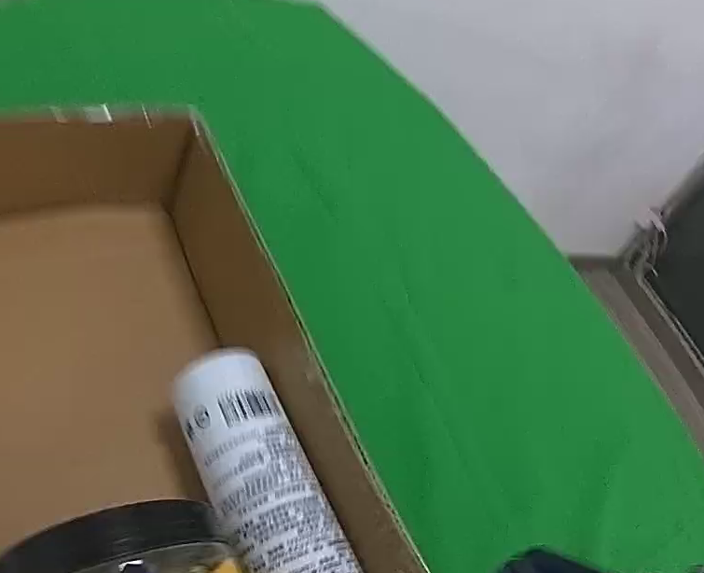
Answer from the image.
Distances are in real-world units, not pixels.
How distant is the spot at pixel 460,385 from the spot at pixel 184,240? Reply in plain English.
I'd say 0.205 m.
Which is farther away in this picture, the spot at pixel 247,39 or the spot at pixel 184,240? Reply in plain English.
The spot at pixel 247,39, by depth.
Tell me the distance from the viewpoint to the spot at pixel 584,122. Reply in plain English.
The spot at pixel 584,122 sits about 1.481 m away.
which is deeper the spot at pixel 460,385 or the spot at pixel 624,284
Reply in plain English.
The spot at pixel 624,284 is the more distant one.
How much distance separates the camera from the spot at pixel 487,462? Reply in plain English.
It's roughly 0.342 m from the lens.
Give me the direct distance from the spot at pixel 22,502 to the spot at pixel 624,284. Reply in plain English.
My estimate is 2.585 m.
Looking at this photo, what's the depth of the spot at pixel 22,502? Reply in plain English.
It's 0.214 m away.
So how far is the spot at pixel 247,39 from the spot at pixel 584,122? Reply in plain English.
approx 1.133 m
